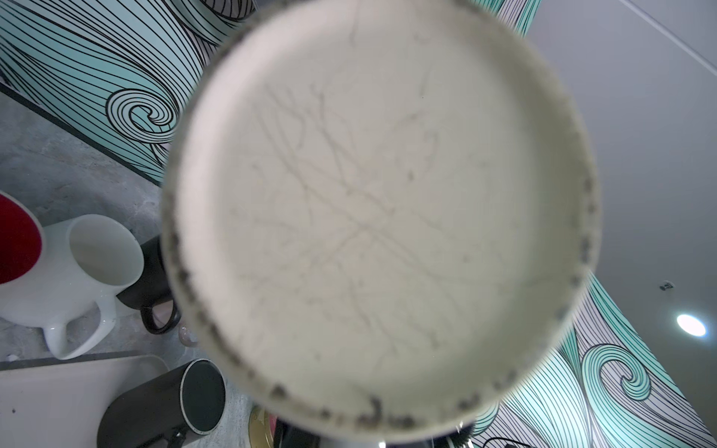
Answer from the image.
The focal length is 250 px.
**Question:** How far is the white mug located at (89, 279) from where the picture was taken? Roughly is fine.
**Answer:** 0.24 meters

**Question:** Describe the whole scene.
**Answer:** A large, round, scratched dish-like object fills the middle of the view and hides much of what is behind it. Several mugs and a tray are on a counter at the left. Swirl-patterned walls and a ceiling with a light are also visible.

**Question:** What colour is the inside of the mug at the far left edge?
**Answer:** Red

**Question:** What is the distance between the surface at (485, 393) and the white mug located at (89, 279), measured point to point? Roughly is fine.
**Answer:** 0.34 meters

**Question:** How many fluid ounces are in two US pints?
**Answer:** 32 fluid ounces

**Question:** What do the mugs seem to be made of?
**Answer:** Ceramic, by the look of it

